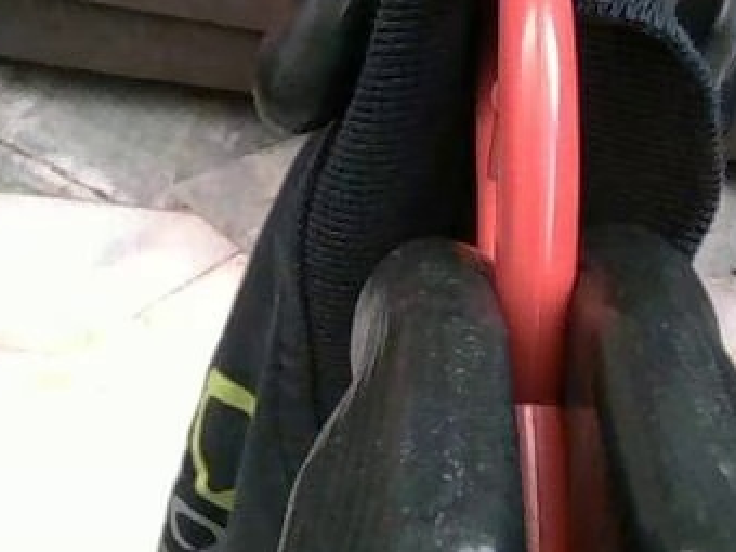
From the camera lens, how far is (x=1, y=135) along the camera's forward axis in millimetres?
1270

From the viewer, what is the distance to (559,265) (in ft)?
0.269

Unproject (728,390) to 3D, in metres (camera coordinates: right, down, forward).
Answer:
(0.028, 0.009, 0.065)

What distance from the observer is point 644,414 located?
0.063 meters

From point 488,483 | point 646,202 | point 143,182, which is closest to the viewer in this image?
point 488,483

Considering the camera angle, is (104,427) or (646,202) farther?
(104,427)

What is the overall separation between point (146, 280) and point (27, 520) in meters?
0.322

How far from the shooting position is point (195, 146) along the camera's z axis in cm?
129.9

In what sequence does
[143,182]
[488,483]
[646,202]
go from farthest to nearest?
1. [143,182]
2. [646,202]
3. [488,483]

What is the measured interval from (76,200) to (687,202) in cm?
117.6

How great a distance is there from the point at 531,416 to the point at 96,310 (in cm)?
106.1

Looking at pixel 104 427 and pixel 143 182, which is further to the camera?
pixel 143 182

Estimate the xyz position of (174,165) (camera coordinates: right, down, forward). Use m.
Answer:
(-0.272, -0.159, 1.267)

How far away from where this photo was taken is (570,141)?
85mm

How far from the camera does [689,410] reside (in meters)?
0.062

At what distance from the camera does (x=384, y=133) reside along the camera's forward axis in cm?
12.0

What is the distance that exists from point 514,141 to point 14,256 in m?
1.137

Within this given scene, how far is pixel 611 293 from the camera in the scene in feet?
0.252

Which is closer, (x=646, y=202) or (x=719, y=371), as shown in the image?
(x=719, y=371)

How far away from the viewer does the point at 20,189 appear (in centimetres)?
120.8

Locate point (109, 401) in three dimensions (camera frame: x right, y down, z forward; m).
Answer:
(-0.283, 0.138, 1.011)

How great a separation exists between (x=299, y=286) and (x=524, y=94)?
0.205ft
